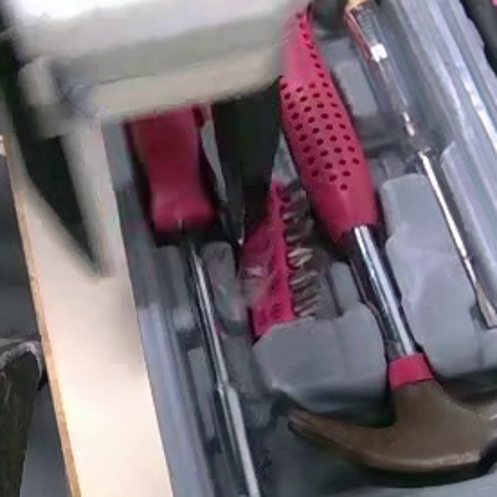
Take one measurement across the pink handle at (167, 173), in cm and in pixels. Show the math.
Actual size ≈ 1.8 cm
Edges: (146, 178), (201, 166)
Size in pixels = sqrt((201 - 146)^2 + (178 - 166)^2) = 56 px
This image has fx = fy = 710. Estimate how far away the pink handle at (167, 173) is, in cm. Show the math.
Depth = focal length * actual size / size in pixels = 710 * 1.8 / 56 = 22.8 cm
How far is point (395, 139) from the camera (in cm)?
23.8
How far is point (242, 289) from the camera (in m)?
0.219
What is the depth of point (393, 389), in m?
0.201
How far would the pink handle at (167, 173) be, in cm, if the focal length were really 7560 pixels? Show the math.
Depth = focal length * actual size / size in pixels = 7560 * 1.8 / 56 = 243.0 cm
